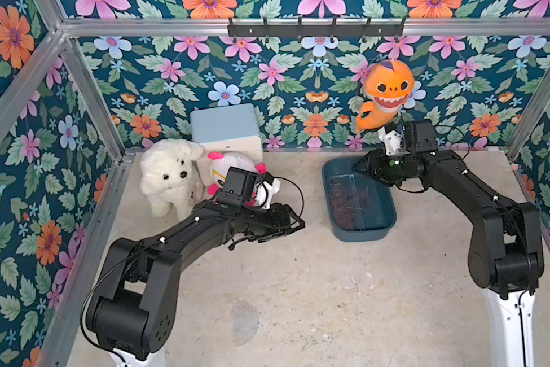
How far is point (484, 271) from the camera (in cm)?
63.6
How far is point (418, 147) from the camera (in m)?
0.867
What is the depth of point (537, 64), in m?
1.052
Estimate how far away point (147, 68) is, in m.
1.058
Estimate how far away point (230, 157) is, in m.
0.971
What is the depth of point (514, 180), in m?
1.179
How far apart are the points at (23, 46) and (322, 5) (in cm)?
64.2
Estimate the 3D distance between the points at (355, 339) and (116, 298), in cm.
53.8
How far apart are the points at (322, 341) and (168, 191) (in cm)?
49.5
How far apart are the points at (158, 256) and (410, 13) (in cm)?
78.3
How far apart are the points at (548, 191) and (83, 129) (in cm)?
125.1
